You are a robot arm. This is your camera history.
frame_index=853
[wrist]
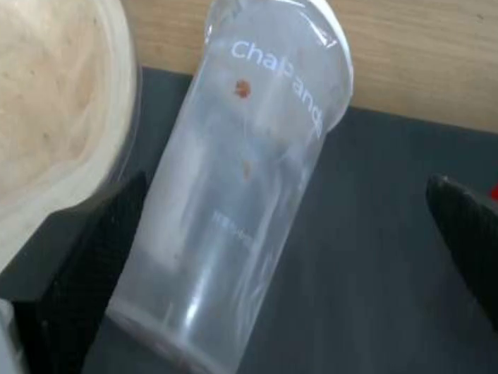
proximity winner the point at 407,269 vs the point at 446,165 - The point at 407,269
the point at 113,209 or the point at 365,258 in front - The point at 113,209
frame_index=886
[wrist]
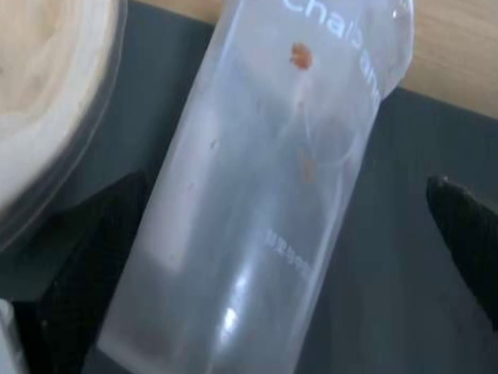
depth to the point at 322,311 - 15.4 centimetres
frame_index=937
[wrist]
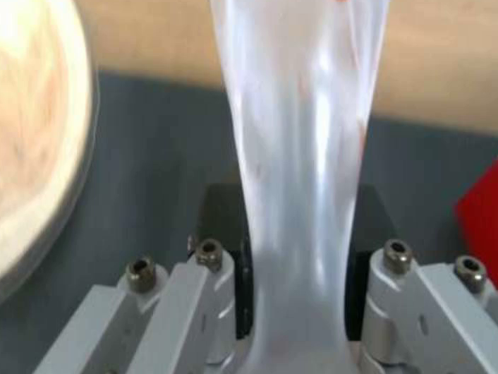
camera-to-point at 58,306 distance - 18.3 centimetres
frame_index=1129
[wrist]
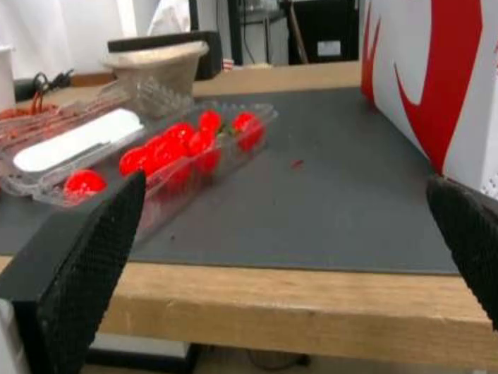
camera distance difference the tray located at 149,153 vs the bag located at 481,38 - 10.7 centimetres
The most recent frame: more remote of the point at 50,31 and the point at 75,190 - The point at 50,31
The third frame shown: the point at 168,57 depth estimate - 26.7 centimetres
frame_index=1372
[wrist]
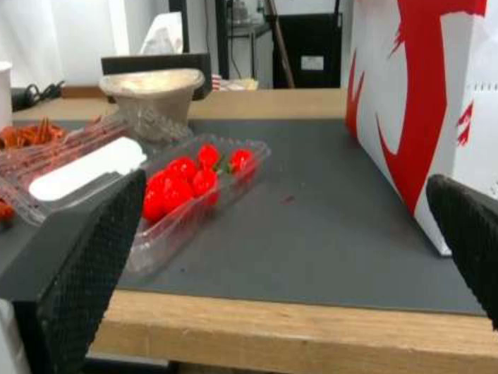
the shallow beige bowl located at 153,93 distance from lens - 45.2 centimetres
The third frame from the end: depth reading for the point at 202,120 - 24.4 centimetres
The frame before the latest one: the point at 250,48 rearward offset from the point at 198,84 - 110.3 centimetres
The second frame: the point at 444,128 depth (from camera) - 21.2 centimetres
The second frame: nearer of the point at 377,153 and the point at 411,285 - The point at 411,285
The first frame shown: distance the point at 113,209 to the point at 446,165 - 23.0 centimetres
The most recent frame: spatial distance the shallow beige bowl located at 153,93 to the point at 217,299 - 28.1 centimetres
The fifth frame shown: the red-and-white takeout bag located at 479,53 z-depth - 21.3 centimetres
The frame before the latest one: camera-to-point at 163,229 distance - 24.7 centimetres
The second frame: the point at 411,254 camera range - 17.3 centimetres
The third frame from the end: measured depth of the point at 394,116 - 26.2 centimetres
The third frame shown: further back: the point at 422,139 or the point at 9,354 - The point at 422,139
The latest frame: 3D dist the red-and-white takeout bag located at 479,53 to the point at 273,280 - 18.0 centimetres
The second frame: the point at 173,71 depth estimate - 19.0 centimetres
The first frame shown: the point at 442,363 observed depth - 17.8 centimetres
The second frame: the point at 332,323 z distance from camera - 15.2 centimetres
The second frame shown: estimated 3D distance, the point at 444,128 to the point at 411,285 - 9.1 centimetres
